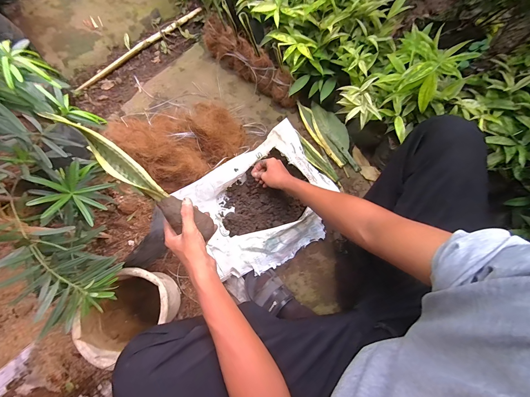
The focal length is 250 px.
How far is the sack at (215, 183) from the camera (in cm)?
74.9
